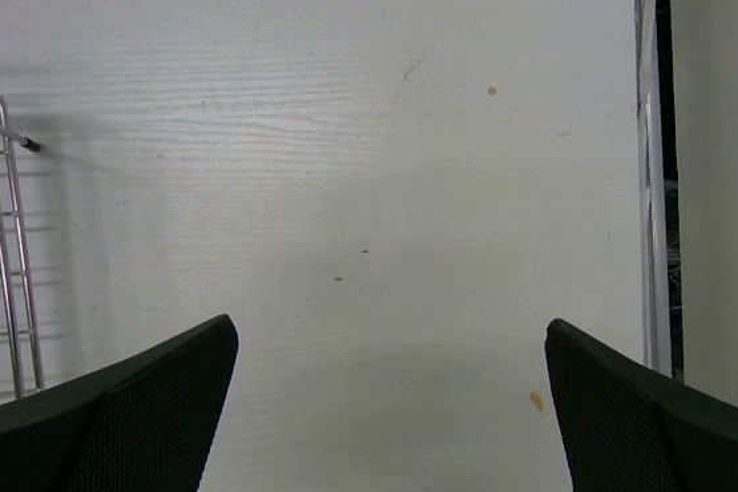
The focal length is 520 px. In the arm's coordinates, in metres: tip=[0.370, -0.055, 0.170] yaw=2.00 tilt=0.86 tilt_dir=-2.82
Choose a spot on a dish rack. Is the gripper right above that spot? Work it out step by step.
Dish rack: at (8, 137)
Spot straight below the gripper: (366, 290)
Offset right in the picture ~ -0.181 m
Offset up in the picture ~ 0.078 m
Picture right, in the arm's axes = (cos(yaw), sin(yaw)) = (cos(2.00), sin(2.00)) = (-0.416, 0.909)
Picture up, in the arm's axes = (-sin(yaw), cos(yaw)) = (-0.909, -0.416)
Move = offset right * picture right + offset up * picture up = -0.181 * (-0.416, 0.909) + 0.078 * (-0.909, -0.416) = (0.004, -0.197) m
Goal = tip + move = (0.370, -0.055) + (0.004, -0.197) = (0.374, -0.252) m
Length of the move = sqrt(0.004**2 + (-0.197)**2) = 0.197 m
Lined up (within 0.02 m)? 0.197 >= 0.02, so no
